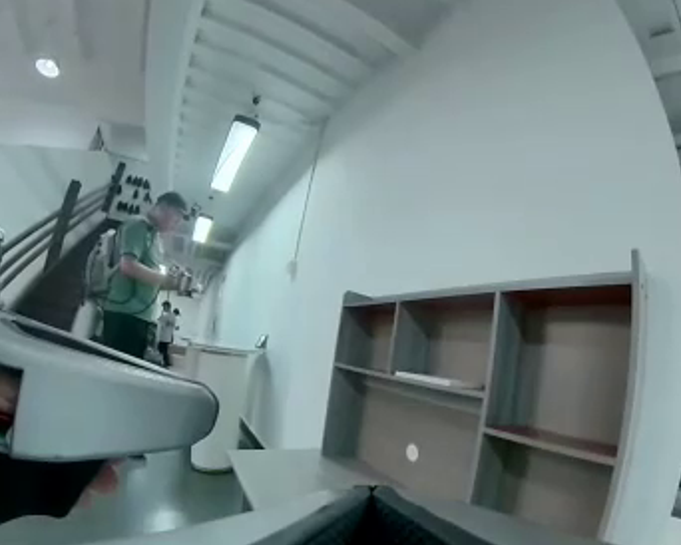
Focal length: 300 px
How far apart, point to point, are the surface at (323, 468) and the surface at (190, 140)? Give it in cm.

Somewhere around 299 centimeters.

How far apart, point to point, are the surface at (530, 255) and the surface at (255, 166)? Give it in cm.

Somewhere around 289 centimeters.

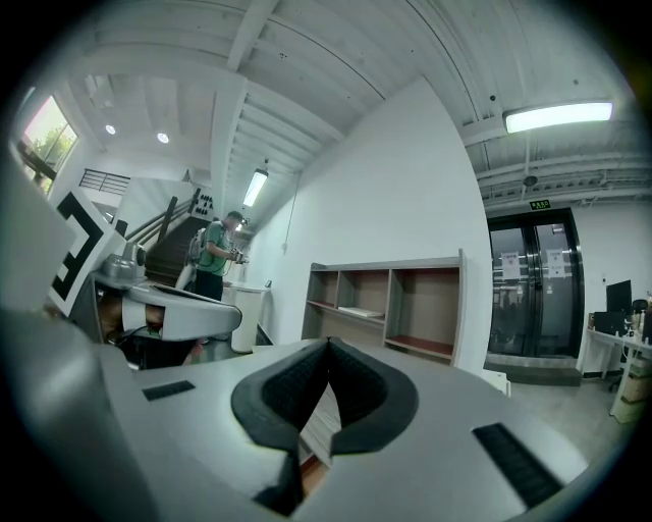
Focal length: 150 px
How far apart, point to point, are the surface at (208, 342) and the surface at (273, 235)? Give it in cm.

Somewhere around 179 centimeters.

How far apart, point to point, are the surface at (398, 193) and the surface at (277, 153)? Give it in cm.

Somewhere around 188 centimeters.

